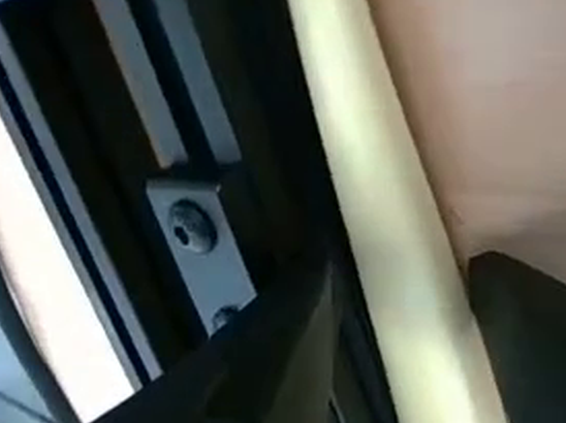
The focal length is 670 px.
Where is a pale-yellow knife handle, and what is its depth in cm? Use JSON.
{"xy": [430, 345], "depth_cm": 10.2}
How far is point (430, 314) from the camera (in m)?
0.100
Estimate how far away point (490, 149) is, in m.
0.087
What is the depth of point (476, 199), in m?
0.093
